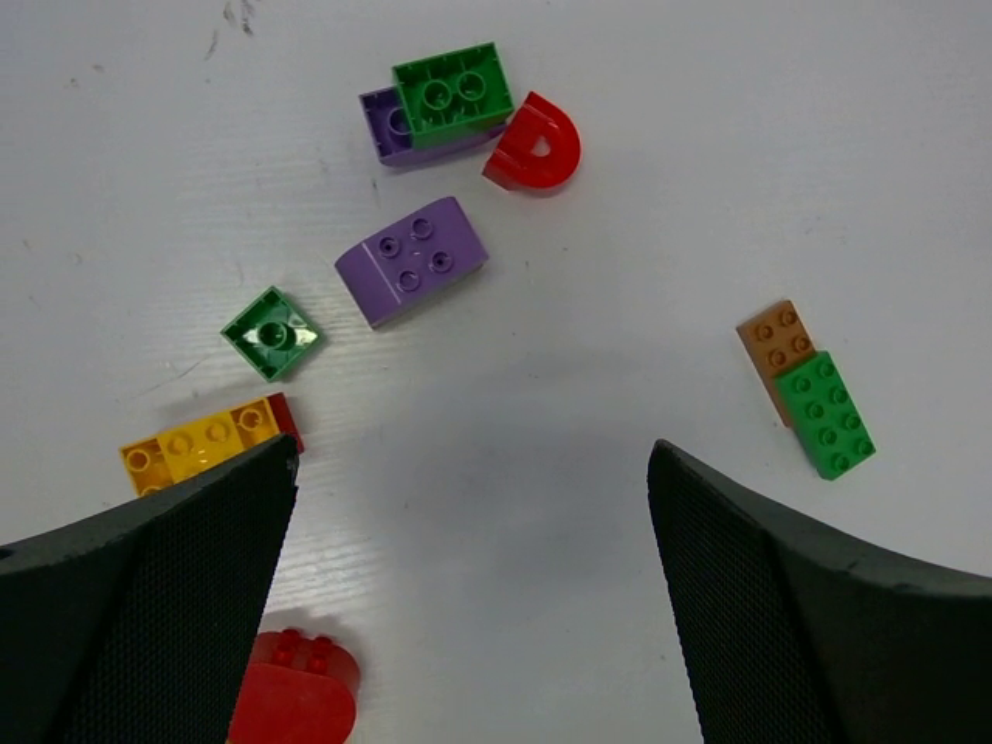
1. From the camera's view, which way would the green brick at pixel (828, 425) have to be slid to move it toward the gripper, left or right?
left
2. Suppose someone pokes the orange-brown brick at pixel (777, 340) so it slides right in the picture; does it go away from the centre or toward the centre of the frame?
away from the centre
